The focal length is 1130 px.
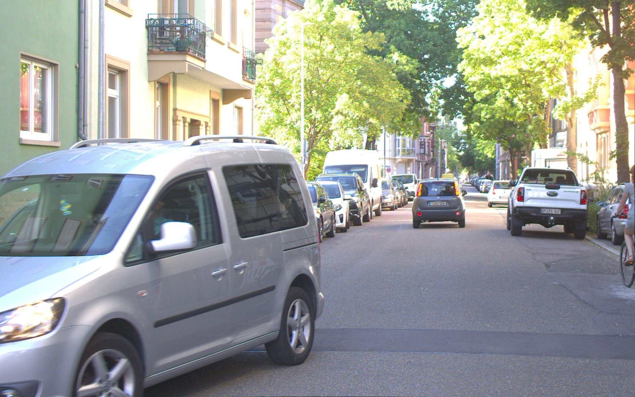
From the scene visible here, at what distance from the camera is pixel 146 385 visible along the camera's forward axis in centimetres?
687

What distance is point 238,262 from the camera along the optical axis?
805 cm

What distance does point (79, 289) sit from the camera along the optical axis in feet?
21.6

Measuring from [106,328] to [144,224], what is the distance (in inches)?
45.0

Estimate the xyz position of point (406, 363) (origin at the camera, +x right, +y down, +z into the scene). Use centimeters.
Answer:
(75, 138, 936)

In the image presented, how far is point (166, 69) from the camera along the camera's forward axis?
92.8ft

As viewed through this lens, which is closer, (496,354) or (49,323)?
(49,323)

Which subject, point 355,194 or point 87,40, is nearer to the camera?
point 87,40

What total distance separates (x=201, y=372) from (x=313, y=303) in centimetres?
192

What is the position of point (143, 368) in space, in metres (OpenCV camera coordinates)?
(-1.04, 1.05, 6.86)

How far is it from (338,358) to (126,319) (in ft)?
10.5

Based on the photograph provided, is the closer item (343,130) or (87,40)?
(87,40)

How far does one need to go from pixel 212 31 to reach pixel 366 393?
22.9 m

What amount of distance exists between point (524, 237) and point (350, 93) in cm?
3369

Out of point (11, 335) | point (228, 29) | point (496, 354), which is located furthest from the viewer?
point (228, 29)

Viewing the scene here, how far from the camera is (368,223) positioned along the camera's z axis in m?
37.1

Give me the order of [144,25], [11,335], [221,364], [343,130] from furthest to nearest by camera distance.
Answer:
1. [343,130]
2. [144,25]
3. [221,364]
4. [11,335]

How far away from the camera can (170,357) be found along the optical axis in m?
7.16

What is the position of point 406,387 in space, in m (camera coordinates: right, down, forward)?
(0.67, 1.40, 8.29)

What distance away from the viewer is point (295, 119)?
6290 centimetres

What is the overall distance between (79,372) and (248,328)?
1.95 meters

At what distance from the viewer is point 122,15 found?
25425mm

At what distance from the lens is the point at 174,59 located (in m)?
28.2
